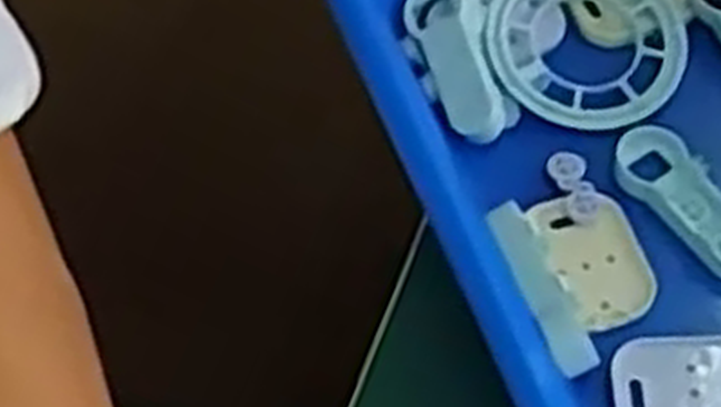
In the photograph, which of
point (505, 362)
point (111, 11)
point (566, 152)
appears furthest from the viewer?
point (111, 11)

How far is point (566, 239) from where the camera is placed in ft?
1.20

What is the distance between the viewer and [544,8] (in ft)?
1.32

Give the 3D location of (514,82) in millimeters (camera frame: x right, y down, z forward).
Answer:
(44, -35, 391)

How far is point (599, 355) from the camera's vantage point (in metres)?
0.34

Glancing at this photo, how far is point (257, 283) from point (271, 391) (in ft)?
0.20

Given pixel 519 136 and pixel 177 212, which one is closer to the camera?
pixel 519 136

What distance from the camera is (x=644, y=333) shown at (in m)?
0.35

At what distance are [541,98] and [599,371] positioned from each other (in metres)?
0.09

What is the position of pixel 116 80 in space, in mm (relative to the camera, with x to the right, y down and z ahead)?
(-127, -64, 718)

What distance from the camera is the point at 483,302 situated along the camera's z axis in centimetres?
33.5

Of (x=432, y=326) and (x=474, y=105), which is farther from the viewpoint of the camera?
(x=474, y=105)

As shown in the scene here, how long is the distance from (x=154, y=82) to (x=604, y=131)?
1.232 feet

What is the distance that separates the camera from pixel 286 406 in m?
0.75

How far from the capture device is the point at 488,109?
38.1 cm

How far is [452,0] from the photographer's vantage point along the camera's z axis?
0.40m

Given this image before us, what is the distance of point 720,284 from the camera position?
36.3 cm

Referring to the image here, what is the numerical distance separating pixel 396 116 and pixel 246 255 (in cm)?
37.8

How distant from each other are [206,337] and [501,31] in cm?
39.9

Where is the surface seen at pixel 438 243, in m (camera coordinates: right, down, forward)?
(0.020, 0.010, 0.345)

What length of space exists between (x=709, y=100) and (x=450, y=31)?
7.9cm

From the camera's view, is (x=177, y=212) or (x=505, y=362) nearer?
(x=505, y=362)

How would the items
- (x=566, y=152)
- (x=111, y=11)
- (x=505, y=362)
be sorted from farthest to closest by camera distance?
(x=111, y=11), (x=566, y=152), (x=505, y=362)
